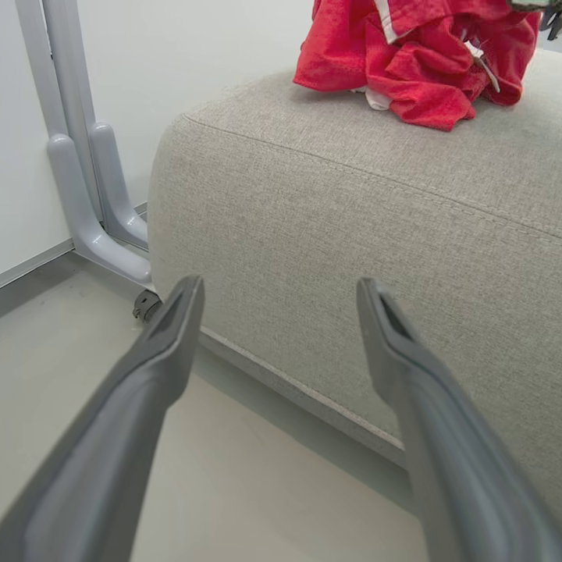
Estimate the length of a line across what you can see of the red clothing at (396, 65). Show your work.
Physical size: about 18.7 cm
Edge pixels: (297, 65), (528, 65)
Size in pixels = 528 - 297 = 231 px
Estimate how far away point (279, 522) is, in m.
0.38
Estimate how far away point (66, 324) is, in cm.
54.9
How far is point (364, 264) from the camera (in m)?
0.27
